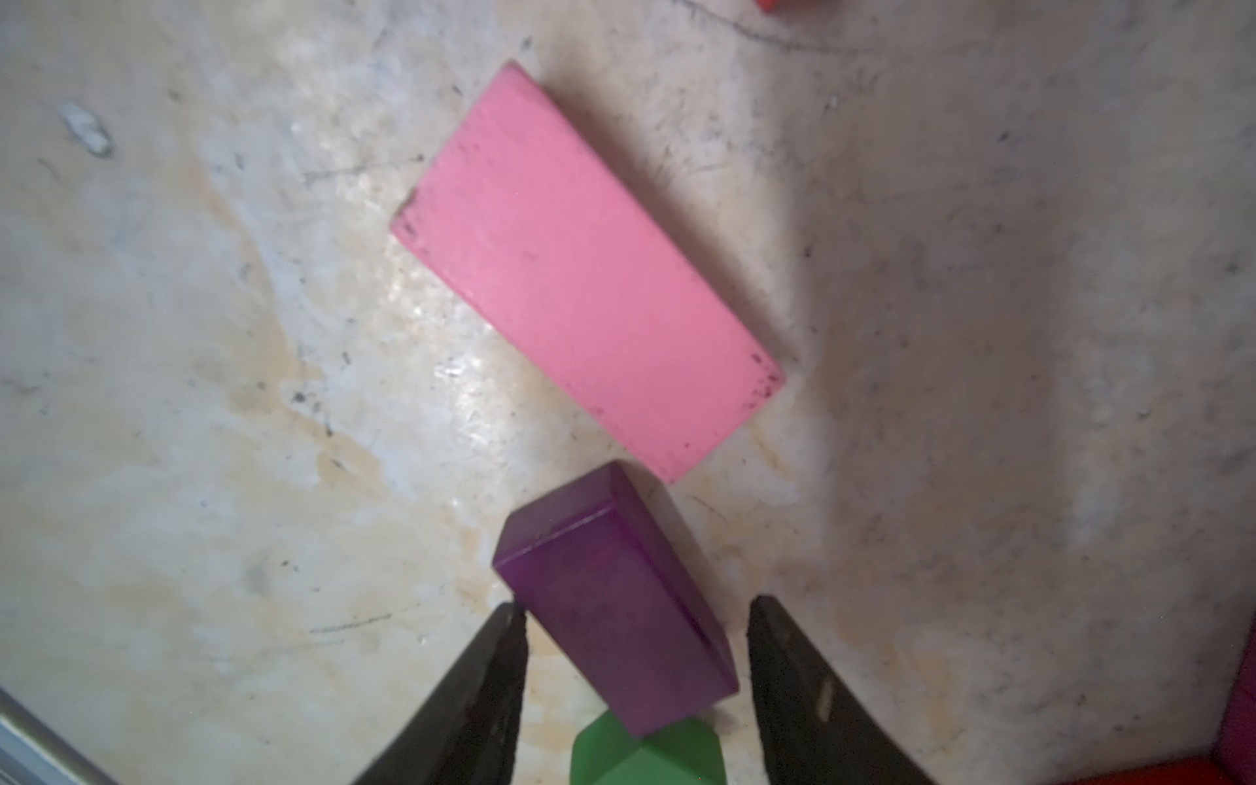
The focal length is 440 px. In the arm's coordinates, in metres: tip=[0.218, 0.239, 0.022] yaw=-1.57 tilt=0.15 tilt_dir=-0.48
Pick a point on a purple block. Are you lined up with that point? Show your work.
Purple block: pixel (596, 577)
Going straight down, the gripper lands at: (632, 634)
Gap right in the image ≈ -0.007 m
Gap up in the image ≈ 0.015 m
Image right, in the arm's axes = (cos(yaw), sin(yaw)) = (cos(-1.57), sin(-1.57)) = (0.001, -1.000)
Image up, in the arm's axes = (-sin(yaw), cos(yaw)) = (1.000, 0.001)
Move = gap right × image right + gap up × image up = -0.007 × (0.001, -1.000) + 0.015 × (1.000, 0.001) = (0.015, 0.007) m
Goal = tip + move = (0.218, 0.239) + (0.015, 0.007) = (0.233, 0.246) m
Length of the move = √(0.015² + 0.007²) = 0.017 m
Lined up (within 0.02 m)? 0.017 < 0.02, so yes
